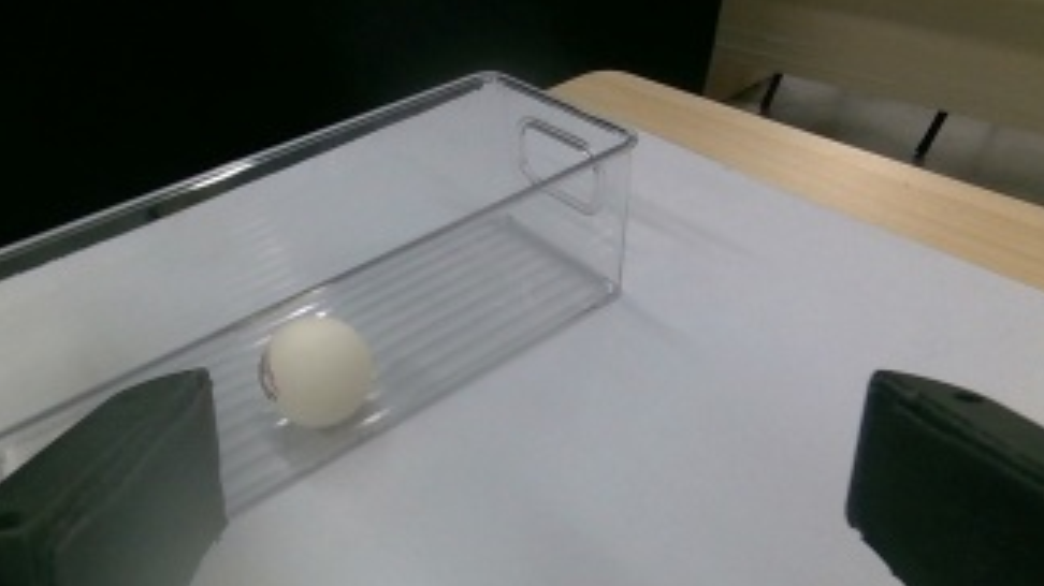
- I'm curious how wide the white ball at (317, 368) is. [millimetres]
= 34
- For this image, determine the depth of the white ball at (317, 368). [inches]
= 8.9
